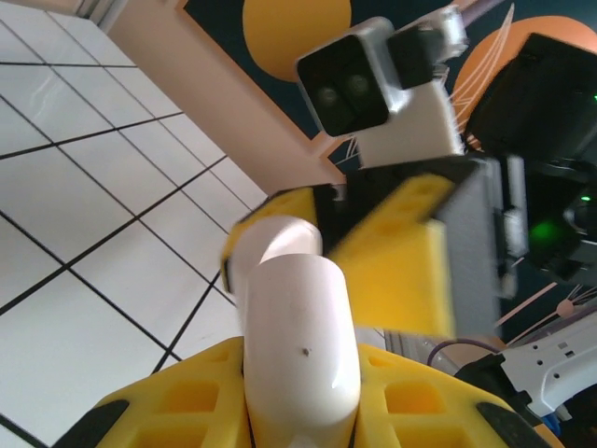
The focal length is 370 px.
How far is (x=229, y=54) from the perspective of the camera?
629 millimetres

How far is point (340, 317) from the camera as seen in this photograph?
0.067 meters

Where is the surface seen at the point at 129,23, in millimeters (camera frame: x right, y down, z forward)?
(-288, -348, 628)

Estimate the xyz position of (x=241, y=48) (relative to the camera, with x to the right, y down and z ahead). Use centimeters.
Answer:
(-9.4, -30.2, 62.3)

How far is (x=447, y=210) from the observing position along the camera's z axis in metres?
0.108

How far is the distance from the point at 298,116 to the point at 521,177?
0.537 m

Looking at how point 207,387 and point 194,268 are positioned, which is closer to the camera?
point 207,387

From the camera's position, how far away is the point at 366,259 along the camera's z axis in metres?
0.105

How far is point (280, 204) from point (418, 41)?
91mm

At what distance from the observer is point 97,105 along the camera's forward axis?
17.26 inches

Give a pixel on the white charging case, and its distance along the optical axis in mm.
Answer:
(301,345), 61 mm

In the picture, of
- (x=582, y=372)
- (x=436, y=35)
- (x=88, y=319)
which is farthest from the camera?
(x=582, y=372)

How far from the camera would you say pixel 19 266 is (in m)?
0.247

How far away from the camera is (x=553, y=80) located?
0.178 metres

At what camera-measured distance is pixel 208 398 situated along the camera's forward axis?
2.75 inches

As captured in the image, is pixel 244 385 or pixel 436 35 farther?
pixel 436 35

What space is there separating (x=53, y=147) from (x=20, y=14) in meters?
0.232

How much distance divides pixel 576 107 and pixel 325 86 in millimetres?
123
